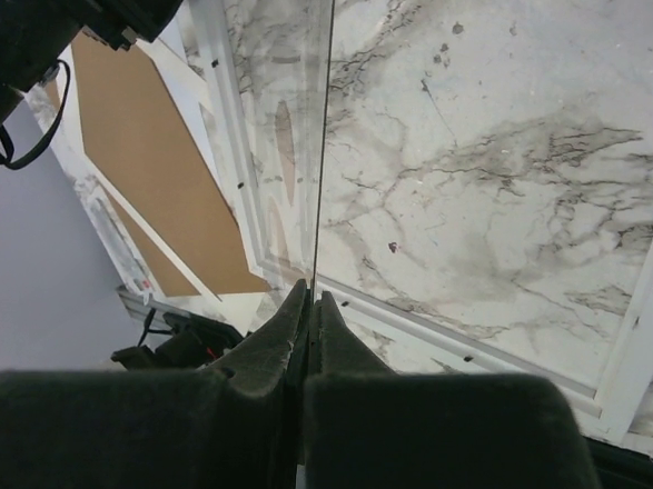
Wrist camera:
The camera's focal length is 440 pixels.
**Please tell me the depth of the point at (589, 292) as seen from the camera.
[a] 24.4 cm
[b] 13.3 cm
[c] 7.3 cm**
[a]

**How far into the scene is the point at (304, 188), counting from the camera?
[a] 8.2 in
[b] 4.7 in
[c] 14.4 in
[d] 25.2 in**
[c]

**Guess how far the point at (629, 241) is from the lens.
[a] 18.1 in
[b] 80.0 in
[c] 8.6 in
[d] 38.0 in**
[c]

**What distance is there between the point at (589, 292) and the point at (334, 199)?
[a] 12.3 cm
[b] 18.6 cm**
[b]

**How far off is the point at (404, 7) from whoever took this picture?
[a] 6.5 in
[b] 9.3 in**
[b]

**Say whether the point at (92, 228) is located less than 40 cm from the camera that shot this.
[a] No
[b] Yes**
[a]

